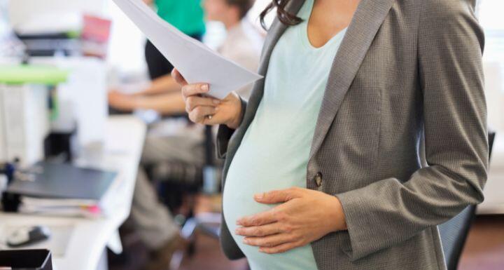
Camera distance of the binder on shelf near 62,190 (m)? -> Looks like 2.58 metres.
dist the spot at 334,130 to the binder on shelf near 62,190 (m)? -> I get 1.13 metres.
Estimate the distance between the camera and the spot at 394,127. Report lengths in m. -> Its depth is about 1.70 metres.
